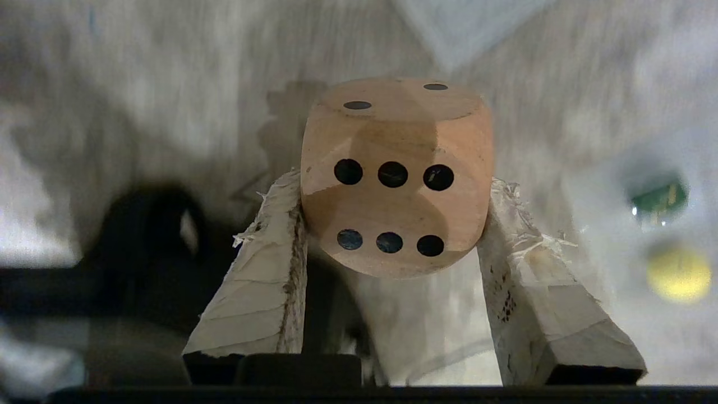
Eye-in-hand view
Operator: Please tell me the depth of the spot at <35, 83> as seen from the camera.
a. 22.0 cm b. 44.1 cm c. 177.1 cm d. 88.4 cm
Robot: b
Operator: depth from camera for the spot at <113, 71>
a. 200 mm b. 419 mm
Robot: b
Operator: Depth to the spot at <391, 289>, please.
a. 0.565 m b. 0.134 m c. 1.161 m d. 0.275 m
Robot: a
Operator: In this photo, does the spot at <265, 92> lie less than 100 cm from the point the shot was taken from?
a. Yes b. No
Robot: a
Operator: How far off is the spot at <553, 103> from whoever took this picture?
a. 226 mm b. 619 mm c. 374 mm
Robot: c
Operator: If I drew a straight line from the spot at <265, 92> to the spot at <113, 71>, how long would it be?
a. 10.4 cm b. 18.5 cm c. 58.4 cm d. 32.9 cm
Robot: b
